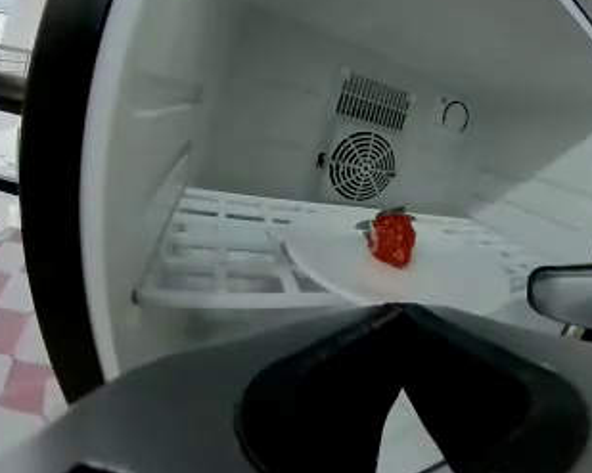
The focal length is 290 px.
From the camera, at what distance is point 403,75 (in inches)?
11.09

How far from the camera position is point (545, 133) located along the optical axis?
23.4 centimetres

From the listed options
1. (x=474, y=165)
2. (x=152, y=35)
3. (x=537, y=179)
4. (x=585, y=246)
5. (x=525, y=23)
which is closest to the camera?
(x=152, y=35)

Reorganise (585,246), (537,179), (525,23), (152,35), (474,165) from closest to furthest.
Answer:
1. (152,35)
2. (525,23)
3. (585,246)
4. (537,179)
5. (474,165)

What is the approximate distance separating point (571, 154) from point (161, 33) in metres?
0.36

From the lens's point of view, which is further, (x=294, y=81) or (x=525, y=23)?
(x=294, y=81)

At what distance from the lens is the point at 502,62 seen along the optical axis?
183 mm

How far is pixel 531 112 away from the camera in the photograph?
0.25 metres

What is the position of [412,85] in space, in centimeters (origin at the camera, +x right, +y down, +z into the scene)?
(13.0, -17.8, 28.9)

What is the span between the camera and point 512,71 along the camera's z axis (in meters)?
0.19

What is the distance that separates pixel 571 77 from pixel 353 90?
22.4 cm

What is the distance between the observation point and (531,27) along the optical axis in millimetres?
112

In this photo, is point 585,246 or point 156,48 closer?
point 156,48

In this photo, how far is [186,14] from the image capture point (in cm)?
10.5

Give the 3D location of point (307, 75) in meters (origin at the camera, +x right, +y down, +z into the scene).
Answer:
(0.003, -0.160, 0.268)

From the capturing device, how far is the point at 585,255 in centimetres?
20.4

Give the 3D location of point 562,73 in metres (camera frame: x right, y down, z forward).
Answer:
(0.221, -0.135, 0.149)

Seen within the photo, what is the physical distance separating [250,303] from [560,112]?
1.169 feet

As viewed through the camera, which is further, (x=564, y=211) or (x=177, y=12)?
(x=564, y=211)

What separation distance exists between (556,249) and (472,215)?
13.6 centimetres

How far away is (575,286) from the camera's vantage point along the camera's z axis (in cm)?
10.0

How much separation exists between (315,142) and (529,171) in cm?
26.1

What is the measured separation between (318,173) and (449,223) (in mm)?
176
